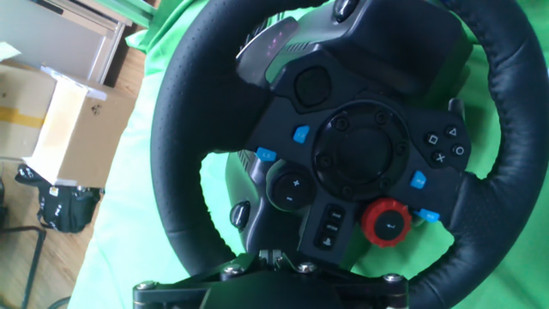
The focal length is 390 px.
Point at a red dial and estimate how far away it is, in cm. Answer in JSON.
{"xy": [386, 220], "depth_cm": 27.2}
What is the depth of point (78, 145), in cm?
165.3
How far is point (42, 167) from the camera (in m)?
1.686
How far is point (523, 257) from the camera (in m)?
0.347
